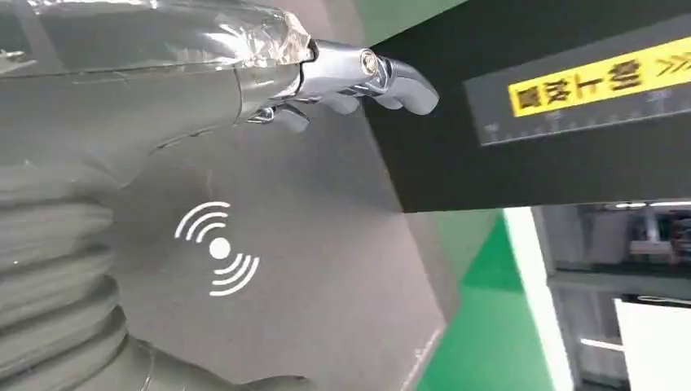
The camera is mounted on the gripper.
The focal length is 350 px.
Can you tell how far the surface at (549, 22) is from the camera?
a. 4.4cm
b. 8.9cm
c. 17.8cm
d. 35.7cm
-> c. 17.8cm
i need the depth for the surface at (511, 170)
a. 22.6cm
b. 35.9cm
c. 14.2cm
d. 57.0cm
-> a. 22.6cm
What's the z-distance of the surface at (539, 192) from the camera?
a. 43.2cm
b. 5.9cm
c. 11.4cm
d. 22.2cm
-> d. 22.2cm
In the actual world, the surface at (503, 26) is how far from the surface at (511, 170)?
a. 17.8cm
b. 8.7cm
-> b. 8.7cm
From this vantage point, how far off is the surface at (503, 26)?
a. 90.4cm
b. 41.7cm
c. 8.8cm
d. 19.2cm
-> d. 19.2cm
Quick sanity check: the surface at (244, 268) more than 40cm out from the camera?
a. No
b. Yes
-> a. No
